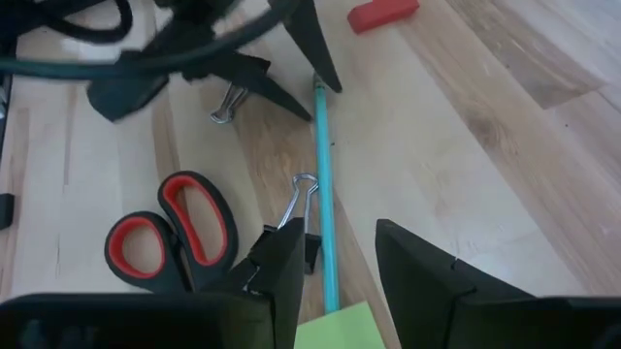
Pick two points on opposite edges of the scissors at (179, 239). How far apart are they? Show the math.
True size ≈ 6.8 cm
Edges: (131, 283), (224, 200)
Size in the image = sqrt((224 - 131)^2 + (283 - 200)^2) = 125 px
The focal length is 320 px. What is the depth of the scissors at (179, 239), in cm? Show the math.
Distance = focal length * true size / size in the image = 320 * 6.8 / 125 = 17.4 cm
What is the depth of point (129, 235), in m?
0.195
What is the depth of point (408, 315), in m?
0.078
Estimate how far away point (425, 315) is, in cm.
7.0
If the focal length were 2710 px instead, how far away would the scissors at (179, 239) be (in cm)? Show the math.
Distance = focal length * true size / size in the image = 2710 * 6.8 / 125 = 147.4 cm
